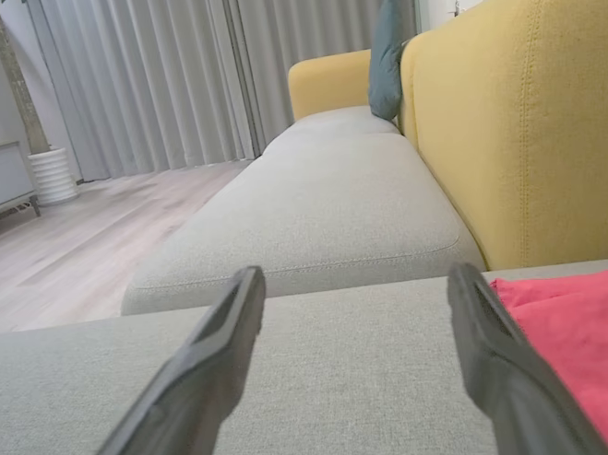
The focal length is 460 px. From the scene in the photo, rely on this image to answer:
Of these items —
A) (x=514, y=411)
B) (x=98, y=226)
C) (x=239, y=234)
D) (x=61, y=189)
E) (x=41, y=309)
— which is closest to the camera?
(x=514, y=411)

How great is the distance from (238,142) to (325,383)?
12.284 ft

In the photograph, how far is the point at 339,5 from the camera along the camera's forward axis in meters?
3.51

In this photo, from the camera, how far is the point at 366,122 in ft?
6.52

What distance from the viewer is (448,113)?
0.89m

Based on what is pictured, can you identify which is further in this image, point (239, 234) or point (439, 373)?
point (239, 234)

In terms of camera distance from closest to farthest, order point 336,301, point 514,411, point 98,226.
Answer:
point 514,411, point 336,301, point 98,226

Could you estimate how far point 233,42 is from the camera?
366.4 centimetres

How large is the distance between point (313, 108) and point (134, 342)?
264.0cm

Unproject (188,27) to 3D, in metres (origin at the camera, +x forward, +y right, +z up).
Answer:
(3.669, -0.885, 1.557)

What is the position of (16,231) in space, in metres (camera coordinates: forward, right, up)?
(2.777, -1.656, -0.026)

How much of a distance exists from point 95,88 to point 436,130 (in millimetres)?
3624

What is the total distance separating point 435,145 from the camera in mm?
1064

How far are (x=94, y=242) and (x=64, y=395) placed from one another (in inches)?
81.28

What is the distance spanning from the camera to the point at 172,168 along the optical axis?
4.07 m

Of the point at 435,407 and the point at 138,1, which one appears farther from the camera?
the point at 138,1

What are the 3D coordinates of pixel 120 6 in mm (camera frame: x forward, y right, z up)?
(3692, -1410, 1708)

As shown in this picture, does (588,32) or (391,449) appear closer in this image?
(391,449)

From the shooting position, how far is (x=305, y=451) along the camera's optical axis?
0.853 feet

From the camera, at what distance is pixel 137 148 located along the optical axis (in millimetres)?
4056

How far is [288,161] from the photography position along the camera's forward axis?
51.56 inches

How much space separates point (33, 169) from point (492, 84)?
11.067 ft

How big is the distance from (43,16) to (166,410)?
4.54 m
